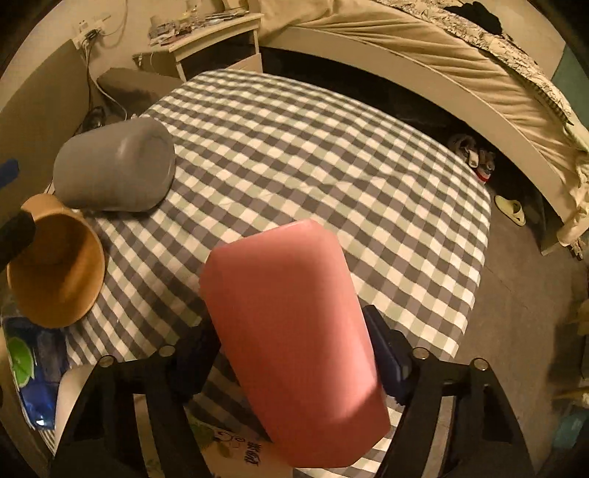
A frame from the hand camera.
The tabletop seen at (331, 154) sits 16.4 centimetres from the camera.
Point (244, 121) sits 18.2 centimetres from the camera.
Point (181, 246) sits 14.0 centimetres from the camera.
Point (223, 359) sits 11.5 centimetres from the camera.
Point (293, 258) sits 7.8 centimetres from the camera.
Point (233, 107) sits 19.1 centimetres from the camera.
